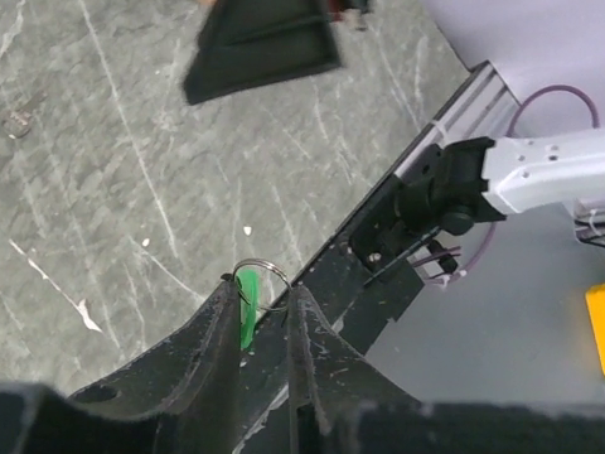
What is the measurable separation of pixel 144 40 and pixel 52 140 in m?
0.140

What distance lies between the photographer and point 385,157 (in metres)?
0.678

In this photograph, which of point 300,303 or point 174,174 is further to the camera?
point 174,174

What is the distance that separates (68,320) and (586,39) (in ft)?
2.280

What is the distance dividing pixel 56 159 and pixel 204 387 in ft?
1.496

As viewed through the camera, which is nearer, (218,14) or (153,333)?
(218,14)

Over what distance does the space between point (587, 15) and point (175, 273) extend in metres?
0.590

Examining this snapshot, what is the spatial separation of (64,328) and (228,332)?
0.406 metres

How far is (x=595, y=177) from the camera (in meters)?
0.464

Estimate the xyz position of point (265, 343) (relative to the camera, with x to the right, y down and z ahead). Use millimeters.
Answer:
(-38, 119, 553)

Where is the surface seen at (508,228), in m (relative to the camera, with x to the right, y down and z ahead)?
(0.289, 0.003, 0.770)

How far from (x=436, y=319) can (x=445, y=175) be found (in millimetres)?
200

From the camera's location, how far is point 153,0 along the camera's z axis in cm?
55.1

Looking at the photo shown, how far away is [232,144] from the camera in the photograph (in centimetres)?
57.1

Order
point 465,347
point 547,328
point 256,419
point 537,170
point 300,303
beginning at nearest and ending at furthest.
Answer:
point 300,303 → point 537,170 → point 256,419 → point 465,347 → point 547,328

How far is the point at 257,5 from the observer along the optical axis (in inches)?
9.50

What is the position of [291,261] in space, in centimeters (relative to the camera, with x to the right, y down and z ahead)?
(-1.2, 3.7, 58.6)

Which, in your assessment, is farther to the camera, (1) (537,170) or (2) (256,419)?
(2) (256,419)

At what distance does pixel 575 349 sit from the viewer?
0.805 metres

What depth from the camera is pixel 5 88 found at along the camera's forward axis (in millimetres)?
466

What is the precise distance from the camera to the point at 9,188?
45.5cm

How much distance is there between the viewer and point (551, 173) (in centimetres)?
48.7

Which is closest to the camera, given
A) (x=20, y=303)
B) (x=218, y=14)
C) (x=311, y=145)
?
(x=218, y=14)
